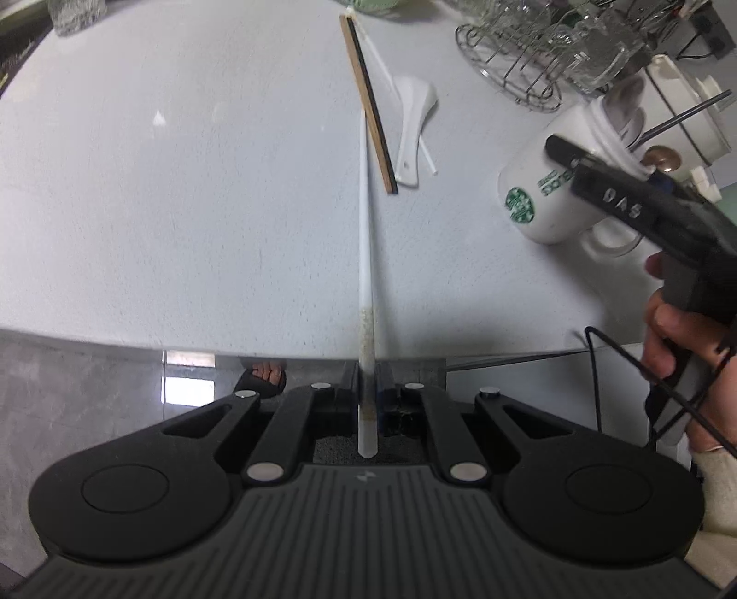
### From the camera, how far is the black chopstick?
25.7 centimeters

### Find a white ceramic spoon. Give the pixel, then the depth in centimetres.
column 410, row 134, 26.4 centimeters

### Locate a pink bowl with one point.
not in this picture

### Give a pixel on a green logo, and its distance along the optical axis in centimetres.
column 521, row 205, 25.5 centimeters

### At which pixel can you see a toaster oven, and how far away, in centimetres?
not in the image

### How far away does the white counter near column 184, row 208 sit from the point where this was shot?
20.0 centimeters

